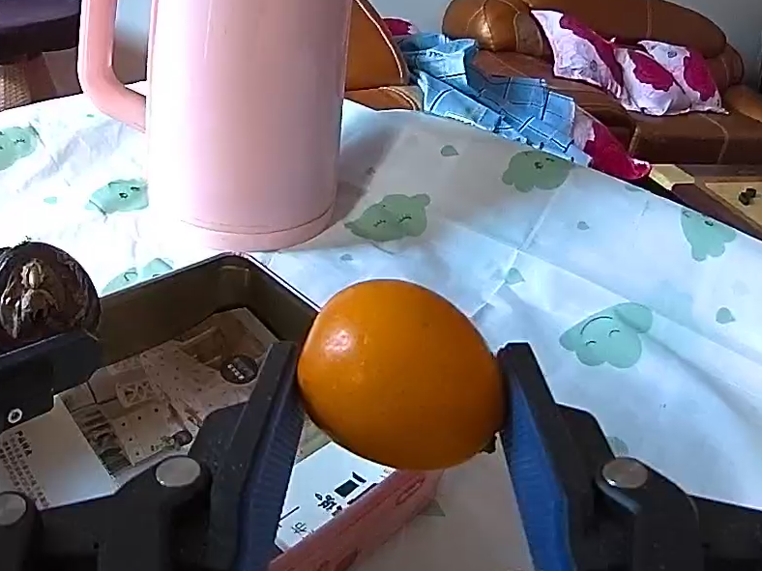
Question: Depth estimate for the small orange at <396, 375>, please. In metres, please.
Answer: About 0.101 m.

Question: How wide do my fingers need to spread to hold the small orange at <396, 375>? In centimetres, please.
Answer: I'd say 4.0 cm.

